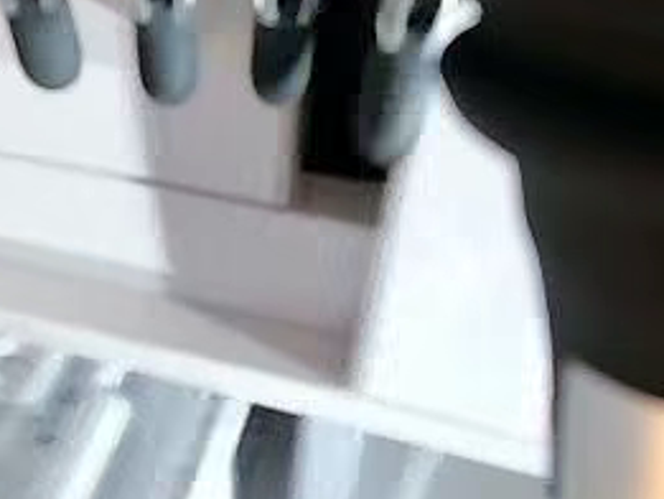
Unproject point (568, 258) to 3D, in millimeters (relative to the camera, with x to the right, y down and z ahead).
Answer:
(19, 1, 68)

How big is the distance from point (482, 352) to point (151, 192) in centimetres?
10.4

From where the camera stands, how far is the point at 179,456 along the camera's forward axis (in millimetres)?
345

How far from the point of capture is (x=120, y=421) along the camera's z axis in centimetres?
36.0

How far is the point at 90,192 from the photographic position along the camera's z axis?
241 mm

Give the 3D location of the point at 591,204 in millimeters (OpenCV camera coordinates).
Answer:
(19, -3, 63)

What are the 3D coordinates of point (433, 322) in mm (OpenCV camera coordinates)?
(25, 18, 201)

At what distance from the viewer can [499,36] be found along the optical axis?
6.5cm

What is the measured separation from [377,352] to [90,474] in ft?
0.592

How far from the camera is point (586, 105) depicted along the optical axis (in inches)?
2.37

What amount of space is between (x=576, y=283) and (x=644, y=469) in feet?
0.063

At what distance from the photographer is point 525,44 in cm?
6.3

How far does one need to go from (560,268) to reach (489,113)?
0.014 meters

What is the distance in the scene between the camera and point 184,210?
0.234 meters

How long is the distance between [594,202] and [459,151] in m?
0.104

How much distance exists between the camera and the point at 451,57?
0.240 feet

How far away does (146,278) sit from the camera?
26.0cm

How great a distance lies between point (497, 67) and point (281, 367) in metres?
0.186
